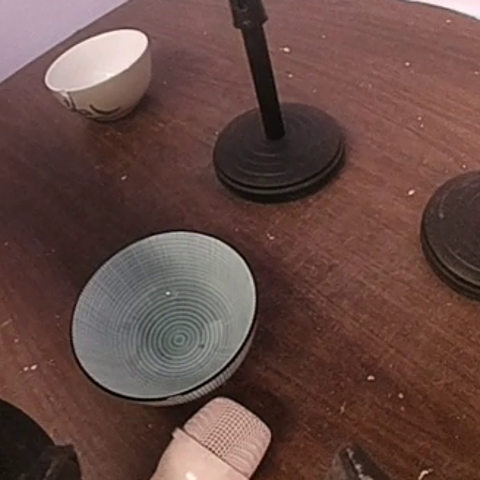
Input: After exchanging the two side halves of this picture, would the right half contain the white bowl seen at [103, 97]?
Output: Yes.
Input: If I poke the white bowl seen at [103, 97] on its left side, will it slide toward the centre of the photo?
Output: Yes.
